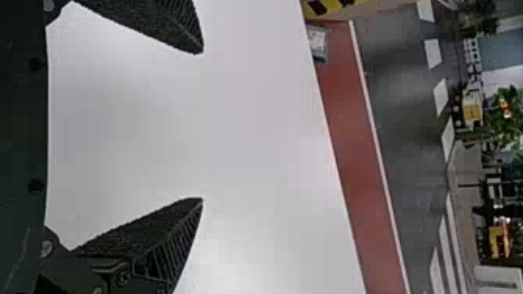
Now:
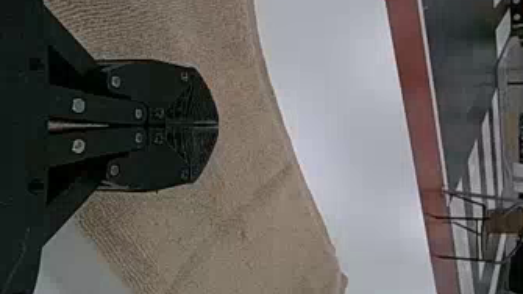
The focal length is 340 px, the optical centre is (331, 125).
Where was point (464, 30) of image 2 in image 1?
[413, 140]
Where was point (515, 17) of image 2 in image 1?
[457, 123]
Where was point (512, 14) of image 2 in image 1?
[454, 121]
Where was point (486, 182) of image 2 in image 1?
[450, 293]
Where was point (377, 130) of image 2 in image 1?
out of view
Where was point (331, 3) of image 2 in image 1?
[298, 241]
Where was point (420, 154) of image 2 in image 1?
[382, 271]
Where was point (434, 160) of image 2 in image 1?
[396, 275]
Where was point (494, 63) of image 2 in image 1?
[443, 166]
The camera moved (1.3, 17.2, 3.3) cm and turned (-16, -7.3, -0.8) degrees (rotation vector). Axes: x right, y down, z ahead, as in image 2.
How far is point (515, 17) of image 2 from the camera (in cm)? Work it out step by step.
Same point in image 1: (457, 123)
Lens distortion: small
Corrected for the turn = (457, 123) rotated by (16, 7.3, 0.8) degrees = (517, 24)
Disparity in y = 24 - 17 = 7 px, too small to triangulate
Depth by eye ≈ 757.7 cm
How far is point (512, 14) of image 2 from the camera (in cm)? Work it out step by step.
Same point in image 1: (454, 121)
Lens distortion: small
Corrected for the turn = (454, 121) rotated by (16, 7.3, 0.8) degrees = (514, 22)
Disparity in y = 22 - 14 = 8 px, too small to triangulate
Depth by eye ≈ 756.0 cm
